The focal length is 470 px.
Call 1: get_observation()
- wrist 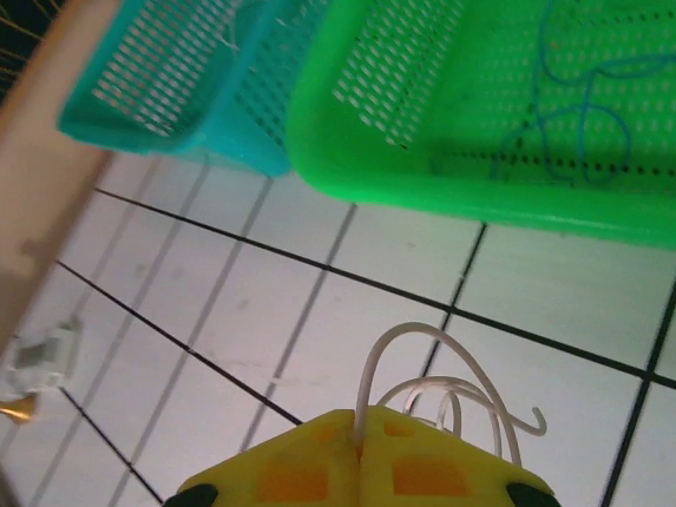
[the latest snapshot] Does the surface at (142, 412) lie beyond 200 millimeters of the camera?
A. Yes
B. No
A. Yes
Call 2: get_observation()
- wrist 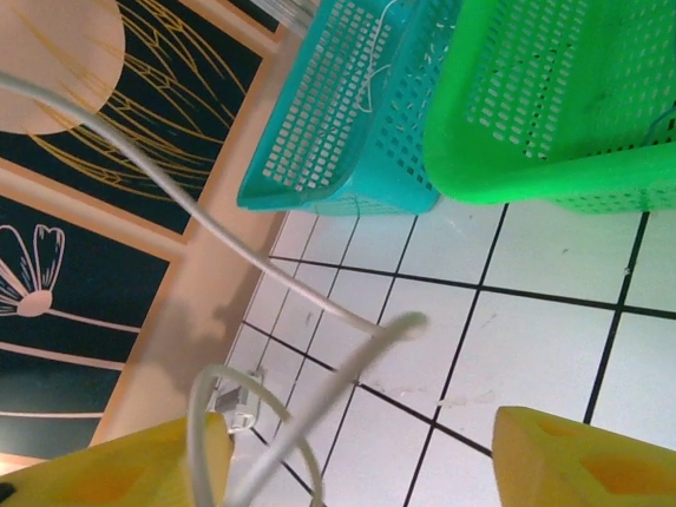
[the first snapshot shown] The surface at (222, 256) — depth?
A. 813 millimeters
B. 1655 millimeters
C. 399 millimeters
C. 399 millimeters
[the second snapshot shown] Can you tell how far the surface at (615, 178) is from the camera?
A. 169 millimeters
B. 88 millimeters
A. 169 millimeters
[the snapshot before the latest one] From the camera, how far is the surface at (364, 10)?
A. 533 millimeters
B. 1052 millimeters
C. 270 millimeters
C. 270 millimeters
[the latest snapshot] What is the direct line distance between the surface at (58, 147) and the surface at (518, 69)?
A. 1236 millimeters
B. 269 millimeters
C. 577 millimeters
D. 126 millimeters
C. 577 millimeters
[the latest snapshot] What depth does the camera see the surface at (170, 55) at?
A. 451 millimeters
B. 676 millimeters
B. 676 millimeters
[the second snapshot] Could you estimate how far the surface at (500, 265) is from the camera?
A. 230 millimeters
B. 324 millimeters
B. 324 millimeters
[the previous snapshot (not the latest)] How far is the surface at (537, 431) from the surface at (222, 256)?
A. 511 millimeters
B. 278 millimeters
B. 278 millimeters
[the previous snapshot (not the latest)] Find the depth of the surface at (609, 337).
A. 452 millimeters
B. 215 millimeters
B. 215 millimeters
